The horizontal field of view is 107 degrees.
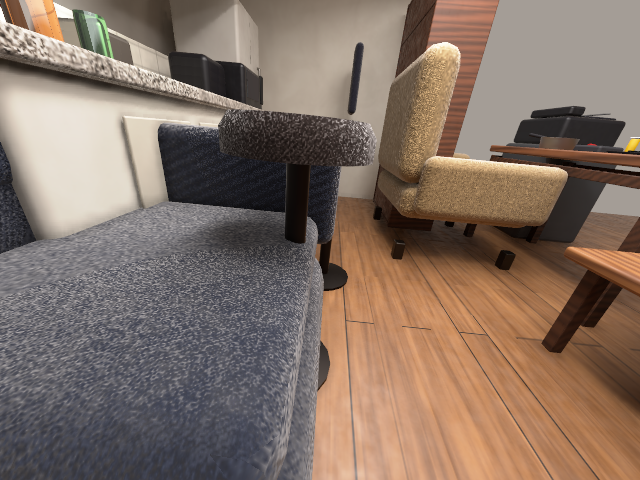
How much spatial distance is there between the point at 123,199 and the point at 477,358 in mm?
1384

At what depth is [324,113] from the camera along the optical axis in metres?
2.89

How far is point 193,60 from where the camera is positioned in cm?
143.8

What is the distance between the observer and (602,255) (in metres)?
0.89

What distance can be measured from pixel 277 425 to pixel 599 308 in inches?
65.16

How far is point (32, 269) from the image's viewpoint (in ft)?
1.44

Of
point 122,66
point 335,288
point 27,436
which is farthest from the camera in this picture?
point 335,288

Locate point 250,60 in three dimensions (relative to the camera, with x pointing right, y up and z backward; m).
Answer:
(-0.663, 1.713, -2.278)

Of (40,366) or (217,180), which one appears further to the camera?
(217,180)

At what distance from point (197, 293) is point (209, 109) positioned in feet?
3.55

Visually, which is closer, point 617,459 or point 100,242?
point 100,242

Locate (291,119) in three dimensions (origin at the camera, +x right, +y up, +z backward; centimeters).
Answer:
(-4.8, 20.4, -40.4)

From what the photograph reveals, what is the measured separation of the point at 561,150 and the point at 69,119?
7.062 feet

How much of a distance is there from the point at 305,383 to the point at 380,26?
131.72 inches

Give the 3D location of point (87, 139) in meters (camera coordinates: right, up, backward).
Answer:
(-0.575, 0.248, -0.590)

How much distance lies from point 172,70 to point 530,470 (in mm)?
2364

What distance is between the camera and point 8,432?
0.741ft

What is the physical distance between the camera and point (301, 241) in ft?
2.15

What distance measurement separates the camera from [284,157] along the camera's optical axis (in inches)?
16.40

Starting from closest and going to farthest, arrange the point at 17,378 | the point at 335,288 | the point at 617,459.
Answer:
the point at 17,378
the point at 617,459
the point at 335,288

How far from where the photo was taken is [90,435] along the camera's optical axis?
22.8 cm

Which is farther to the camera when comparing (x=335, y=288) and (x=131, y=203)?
(x=335, y=288)

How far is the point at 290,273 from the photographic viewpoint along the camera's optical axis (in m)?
0.51
